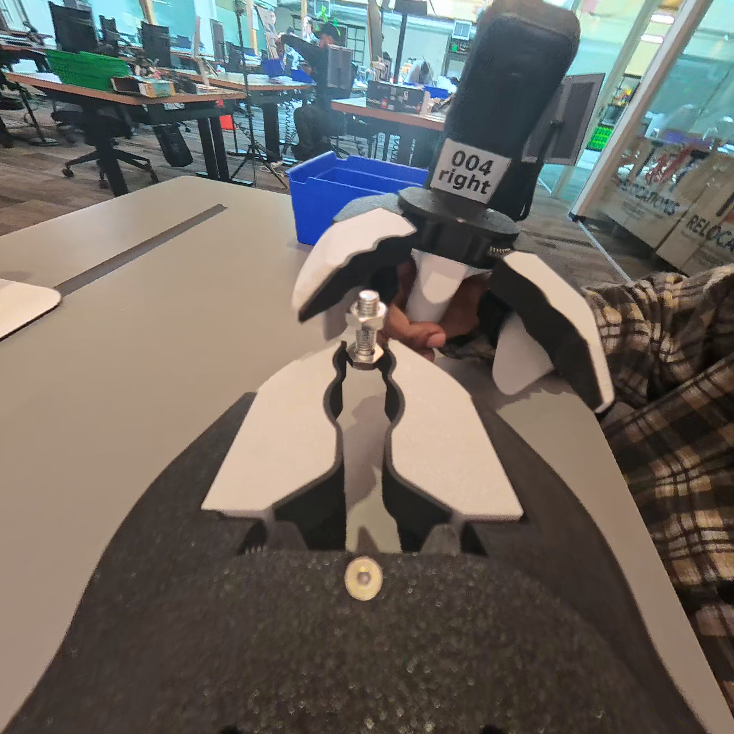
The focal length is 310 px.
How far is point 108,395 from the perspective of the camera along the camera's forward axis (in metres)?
0.256

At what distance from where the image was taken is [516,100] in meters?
0.149

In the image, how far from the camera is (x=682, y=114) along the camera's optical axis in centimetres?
252.0

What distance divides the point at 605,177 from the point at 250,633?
15.285 feet

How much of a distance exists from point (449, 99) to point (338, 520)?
2.375m

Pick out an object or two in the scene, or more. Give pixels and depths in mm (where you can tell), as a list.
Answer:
- plaid sleeve (653,394): 324 mm
- grey table (159,357): 293 mm
- blue bin (338,198)
- silver nut (365,315): 109 mm

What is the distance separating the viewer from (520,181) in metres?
1.737

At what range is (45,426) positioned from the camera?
229 mm

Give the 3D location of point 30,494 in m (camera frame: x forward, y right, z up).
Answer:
(0.195, -0.213, -0.081)

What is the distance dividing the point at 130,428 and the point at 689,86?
429.8 cm

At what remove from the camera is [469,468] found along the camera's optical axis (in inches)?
2.86

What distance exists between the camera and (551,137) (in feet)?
4.557

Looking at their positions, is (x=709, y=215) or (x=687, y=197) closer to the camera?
(x=709, y=215)

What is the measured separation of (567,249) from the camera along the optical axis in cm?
292.5

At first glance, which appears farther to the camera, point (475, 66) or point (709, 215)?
point (709, 215)

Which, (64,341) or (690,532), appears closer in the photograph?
(690,532)

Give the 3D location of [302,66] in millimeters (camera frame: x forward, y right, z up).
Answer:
(3365, -700, 3285)

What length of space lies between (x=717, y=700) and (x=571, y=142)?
1.834 m
